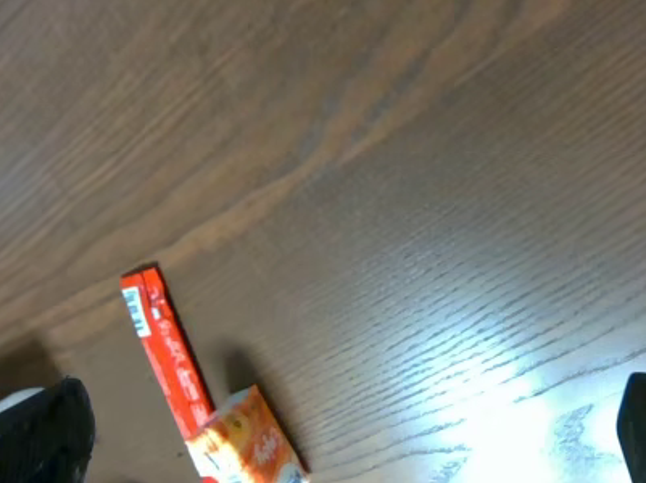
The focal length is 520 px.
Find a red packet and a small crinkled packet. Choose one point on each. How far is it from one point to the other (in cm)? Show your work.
Red packet: pixel (155, 322), depth ~ 33.8 cm
Small crinkled packet: pixel (242, 451), depth ~ 29.6 cm
Gap in the image plane ~ 9.2 cm
Depth gap = 33.8 - 29.6 = 4.2 cm
Distance = sqrt(gap in the image plane**2 + depth gap**2) = sqrt(9.2**2 + 4.2**2) = 10.1 cm
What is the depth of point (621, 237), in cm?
25.5
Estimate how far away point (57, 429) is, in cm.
8.4
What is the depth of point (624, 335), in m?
0.265
